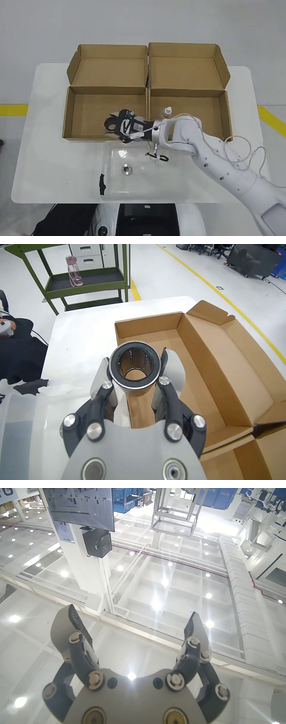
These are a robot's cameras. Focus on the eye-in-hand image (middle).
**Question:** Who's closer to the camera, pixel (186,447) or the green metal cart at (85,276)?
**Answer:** pixel (186,447)

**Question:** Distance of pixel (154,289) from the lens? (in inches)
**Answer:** 62.5

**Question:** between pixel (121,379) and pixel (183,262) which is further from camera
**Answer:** pixel (183,262)

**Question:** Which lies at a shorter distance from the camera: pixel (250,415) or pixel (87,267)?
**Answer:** pixel (250,415)

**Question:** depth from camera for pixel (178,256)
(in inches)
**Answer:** 94.6

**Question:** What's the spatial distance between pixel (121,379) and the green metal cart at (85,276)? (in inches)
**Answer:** 47.4

